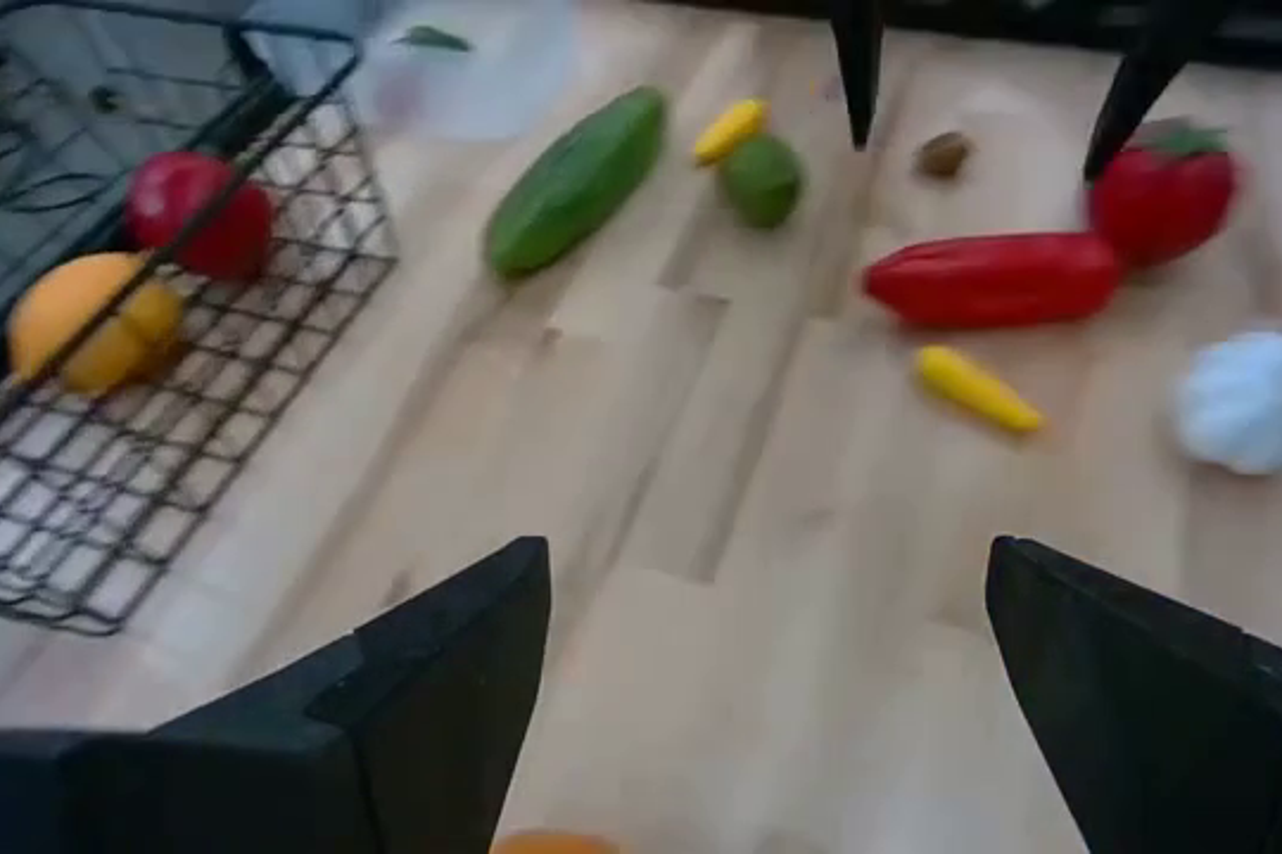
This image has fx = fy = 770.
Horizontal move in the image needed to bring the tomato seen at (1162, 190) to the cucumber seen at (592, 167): left.
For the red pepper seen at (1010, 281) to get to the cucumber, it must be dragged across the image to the left.
